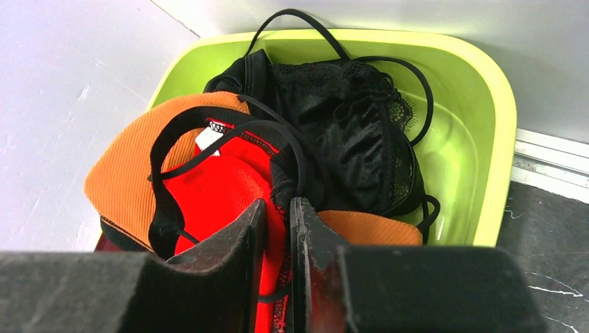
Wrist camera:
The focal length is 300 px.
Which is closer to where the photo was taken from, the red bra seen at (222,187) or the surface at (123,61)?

the red bra seen at (222,187)

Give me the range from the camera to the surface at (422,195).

approximately 19.6 cm

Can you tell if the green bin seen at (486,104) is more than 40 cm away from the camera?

nope

